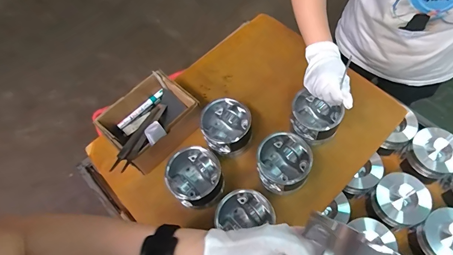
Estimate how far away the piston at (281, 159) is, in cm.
67.5
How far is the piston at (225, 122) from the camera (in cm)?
73.2
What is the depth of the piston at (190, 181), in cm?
66.4
